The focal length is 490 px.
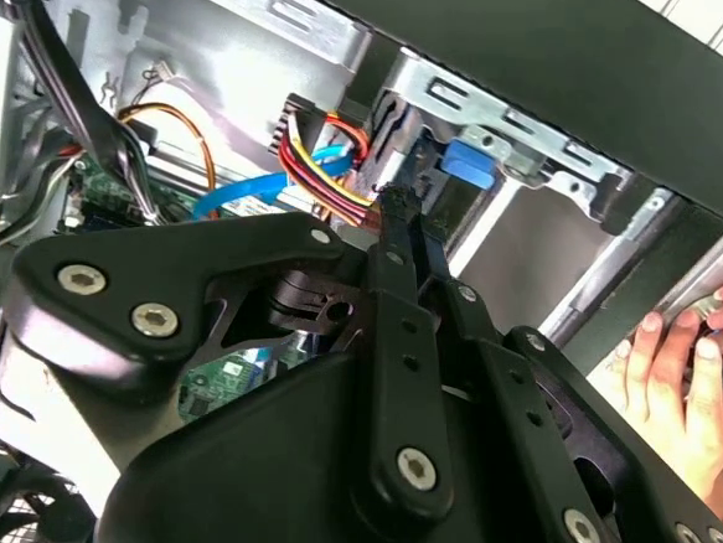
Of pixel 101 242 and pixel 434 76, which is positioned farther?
pixel 434 76

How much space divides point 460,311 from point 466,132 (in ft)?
0.21

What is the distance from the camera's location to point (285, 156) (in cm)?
16.5

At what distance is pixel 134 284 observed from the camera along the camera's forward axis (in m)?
0.07

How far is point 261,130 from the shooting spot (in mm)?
310

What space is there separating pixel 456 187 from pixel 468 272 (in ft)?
0.50

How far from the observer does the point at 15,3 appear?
0.489 feet

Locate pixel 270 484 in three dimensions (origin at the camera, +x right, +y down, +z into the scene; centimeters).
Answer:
(-1.1, 2.7, 6.2)

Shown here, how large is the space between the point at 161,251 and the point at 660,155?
0.459ft

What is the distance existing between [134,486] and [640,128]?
150mm

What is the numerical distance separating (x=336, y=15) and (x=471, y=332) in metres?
0.09

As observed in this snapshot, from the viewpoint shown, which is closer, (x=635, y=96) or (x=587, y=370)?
(x=635, y=96)

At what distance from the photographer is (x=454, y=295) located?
0.400 ft

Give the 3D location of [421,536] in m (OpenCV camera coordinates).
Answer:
(0.007, 0.033, 0.061)

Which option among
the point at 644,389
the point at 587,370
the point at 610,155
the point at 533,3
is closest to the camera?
the point at 533,3

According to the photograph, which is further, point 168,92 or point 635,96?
point 168,92

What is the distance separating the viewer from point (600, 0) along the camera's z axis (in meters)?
0.12

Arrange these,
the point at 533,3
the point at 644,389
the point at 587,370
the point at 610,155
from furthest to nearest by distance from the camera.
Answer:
1. the point at 644,389
2. the point at 587,370
3. the point at 610,155
4. the point at 533,3

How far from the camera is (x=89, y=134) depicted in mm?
187

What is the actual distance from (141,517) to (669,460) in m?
0.48

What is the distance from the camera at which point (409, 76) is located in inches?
5.29

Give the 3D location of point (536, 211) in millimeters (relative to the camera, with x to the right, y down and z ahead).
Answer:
(92, -32, 256)

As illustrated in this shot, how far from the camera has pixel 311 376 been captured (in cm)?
8.1
